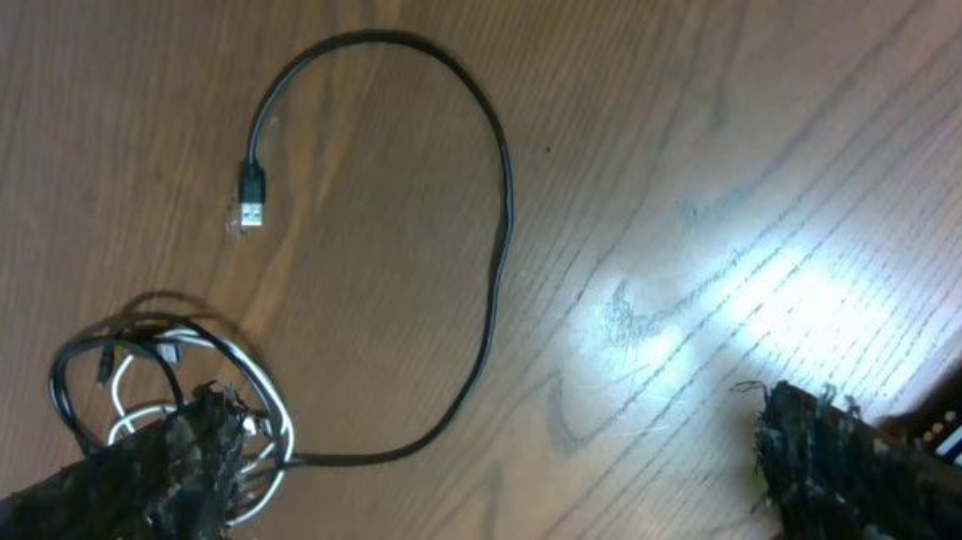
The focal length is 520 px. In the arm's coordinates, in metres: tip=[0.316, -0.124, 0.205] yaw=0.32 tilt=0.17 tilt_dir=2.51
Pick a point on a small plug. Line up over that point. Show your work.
Small plug: at (253, 175)
Spot straight below the gripper: (529, 204)
Error right in the image ≈ -0.164 m
Error up in the image ≈ 0.013 m
Image right, in the arm's axes = (cos(yaw), sin(yaw)) = (cos(0.32), sin(0.32)) = (0.949, 0.315)
Image up, in the arm's axes = (-sin(yaw), cos(yaw)) = (-0.315, 0.949)
Move = error right × image right + error up × image up = -0.164 × (0.949, 0.315) + 0.013 × (-0.315, 0.949) = (-0.160, -0.039) m
New position = tip + move = (0.316, -0.124) + (-0.160, -0.039) = (0.156, -0.163) m
Length of the move = √((-0.160)² + (-0.039)²) = 0.165 m
Lined up already (within 0.02 m)? 0.165 ≥ 0.02, so no
